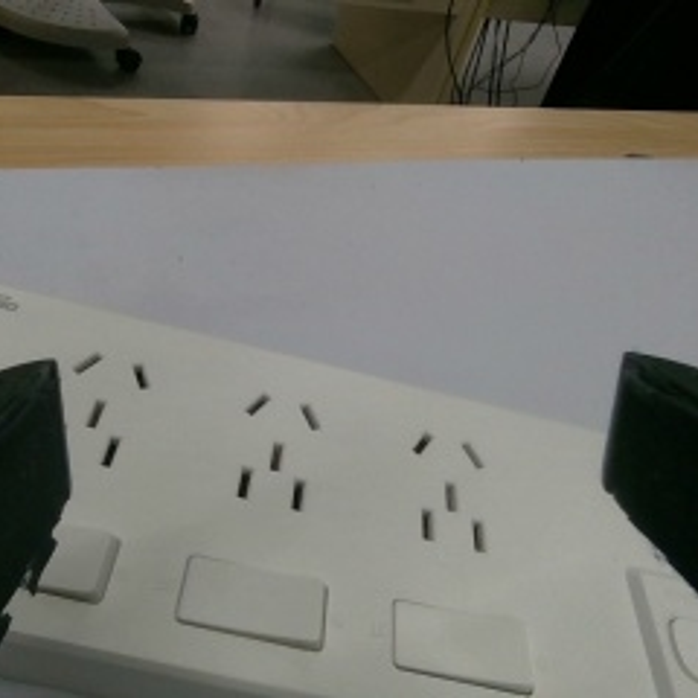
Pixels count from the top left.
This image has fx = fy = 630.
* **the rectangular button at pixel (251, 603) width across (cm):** 1.2
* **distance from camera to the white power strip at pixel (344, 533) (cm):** 14.2
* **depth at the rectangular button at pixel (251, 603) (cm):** 12.7
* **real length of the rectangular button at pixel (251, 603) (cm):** 2.9
